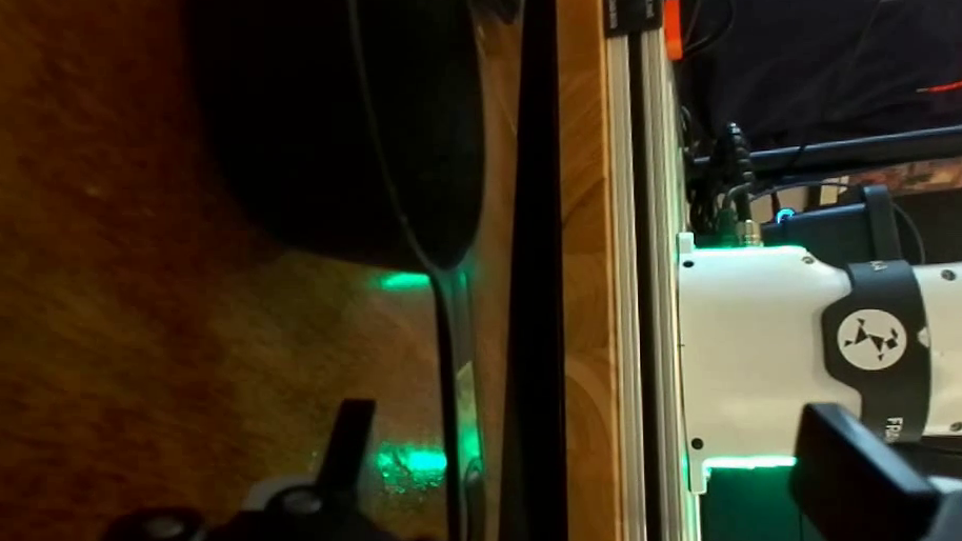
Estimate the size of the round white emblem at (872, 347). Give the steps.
Physical size ≈ 3.6 cm
Endpoints: (872, 309), (872, 371)
Apparent size = 371 - 309 = 62 px
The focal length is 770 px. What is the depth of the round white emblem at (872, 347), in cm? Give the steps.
Distance = focal length × physical size / apparent size = 770 × 3.6 / 62 = 44.7 cm
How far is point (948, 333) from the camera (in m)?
0.450
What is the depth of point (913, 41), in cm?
123.0
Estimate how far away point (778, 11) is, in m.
1.277
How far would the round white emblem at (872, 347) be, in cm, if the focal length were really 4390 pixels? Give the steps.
Distance = focal length × physical size / apparent size = 4390 × 3.6 / 62 = 254.9 cm
